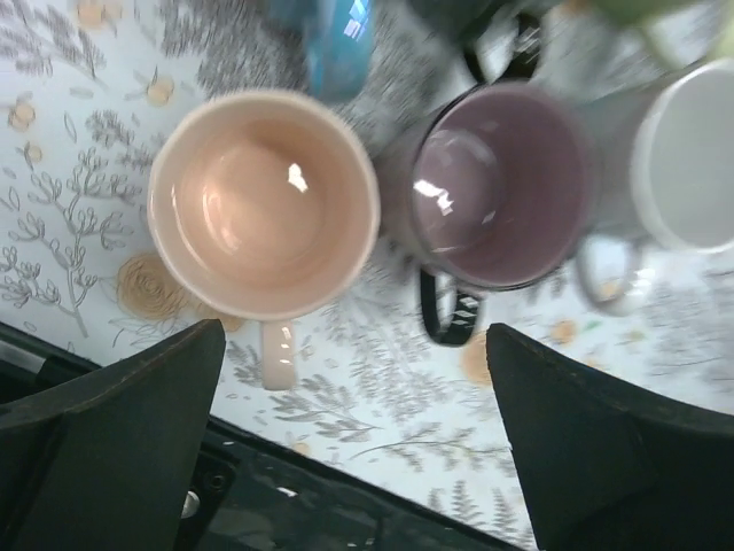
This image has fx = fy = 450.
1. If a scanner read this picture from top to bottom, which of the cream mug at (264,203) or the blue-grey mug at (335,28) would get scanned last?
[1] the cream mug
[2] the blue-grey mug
1
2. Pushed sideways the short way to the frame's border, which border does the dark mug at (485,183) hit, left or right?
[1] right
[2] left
1
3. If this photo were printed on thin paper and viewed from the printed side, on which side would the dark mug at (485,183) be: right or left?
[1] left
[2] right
2
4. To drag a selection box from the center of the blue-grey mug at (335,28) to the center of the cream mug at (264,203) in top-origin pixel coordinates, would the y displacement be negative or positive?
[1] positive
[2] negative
1
